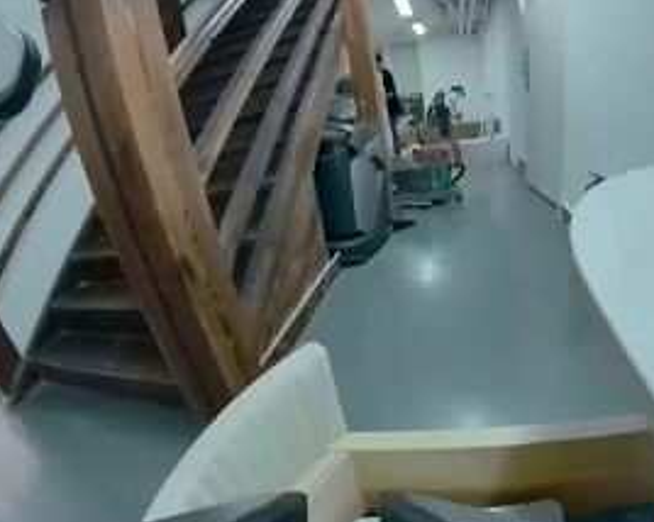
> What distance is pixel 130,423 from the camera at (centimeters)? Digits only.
118
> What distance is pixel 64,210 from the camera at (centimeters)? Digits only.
184
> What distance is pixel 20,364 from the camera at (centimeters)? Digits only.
151
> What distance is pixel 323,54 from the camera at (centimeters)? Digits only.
196
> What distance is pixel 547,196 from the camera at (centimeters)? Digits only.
260
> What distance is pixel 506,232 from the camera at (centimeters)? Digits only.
222
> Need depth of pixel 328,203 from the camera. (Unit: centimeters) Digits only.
199
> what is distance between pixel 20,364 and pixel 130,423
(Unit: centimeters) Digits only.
88
